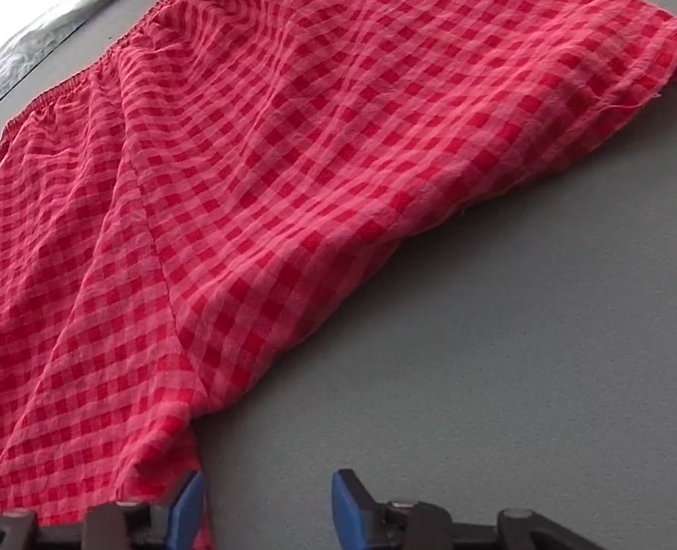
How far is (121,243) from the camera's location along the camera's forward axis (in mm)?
245

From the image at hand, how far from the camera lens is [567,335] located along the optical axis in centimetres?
17.3

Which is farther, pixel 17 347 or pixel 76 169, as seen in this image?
pixel 76 169

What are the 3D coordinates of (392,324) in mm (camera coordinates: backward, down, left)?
(-202, 19, -21)

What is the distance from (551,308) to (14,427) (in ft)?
0.990

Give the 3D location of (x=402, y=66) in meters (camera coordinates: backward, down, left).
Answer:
(-0.245, -0.105, -0.034)

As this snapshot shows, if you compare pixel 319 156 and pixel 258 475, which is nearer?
pixel 258 475

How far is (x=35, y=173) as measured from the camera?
0.321 meters

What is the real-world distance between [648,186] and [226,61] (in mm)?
253

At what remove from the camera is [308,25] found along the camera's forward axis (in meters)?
0.269

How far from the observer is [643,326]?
163 millimetres

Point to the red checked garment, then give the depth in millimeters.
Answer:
[260, 182], 249 millimeters

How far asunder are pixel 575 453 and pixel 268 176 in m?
0.182

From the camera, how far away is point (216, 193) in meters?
0.258

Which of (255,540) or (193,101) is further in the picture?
(193,101)

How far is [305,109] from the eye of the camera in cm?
25.7

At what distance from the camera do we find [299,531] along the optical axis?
0.599 feet

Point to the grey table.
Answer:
(573, 371)

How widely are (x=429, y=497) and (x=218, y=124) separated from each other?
22.5 centimetres
